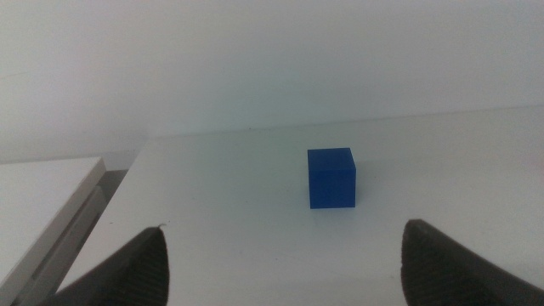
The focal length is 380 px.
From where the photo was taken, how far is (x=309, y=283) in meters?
0.338

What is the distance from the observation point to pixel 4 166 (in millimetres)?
604

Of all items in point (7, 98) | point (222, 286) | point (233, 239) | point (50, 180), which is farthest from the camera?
point (7, 98)

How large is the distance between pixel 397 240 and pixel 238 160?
25.7 cm

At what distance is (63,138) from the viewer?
644 millimetres

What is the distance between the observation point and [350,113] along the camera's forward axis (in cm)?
63.1

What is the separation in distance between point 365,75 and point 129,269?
56.0cm

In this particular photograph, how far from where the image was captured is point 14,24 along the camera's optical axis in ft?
1.829

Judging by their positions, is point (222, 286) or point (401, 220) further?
point (401, 220)

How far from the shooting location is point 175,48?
0.577 m

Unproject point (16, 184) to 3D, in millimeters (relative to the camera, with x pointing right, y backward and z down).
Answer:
(-368, -547, 42)

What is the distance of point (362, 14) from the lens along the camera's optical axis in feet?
1.832

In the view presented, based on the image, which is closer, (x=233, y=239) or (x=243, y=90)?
(x=233, y=239)

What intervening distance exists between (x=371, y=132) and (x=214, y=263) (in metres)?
0.334

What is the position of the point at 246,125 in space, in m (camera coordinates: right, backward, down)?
(-0.048, -0.638, -0.050)

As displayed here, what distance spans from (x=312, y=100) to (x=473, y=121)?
9.73 inches

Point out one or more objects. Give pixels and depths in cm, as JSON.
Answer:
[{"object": "pale ledge", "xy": [51, 200], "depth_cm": 50.2}, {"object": "blue cube", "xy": [331, 178], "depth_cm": 40.5}]

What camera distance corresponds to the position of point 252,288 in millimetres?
339
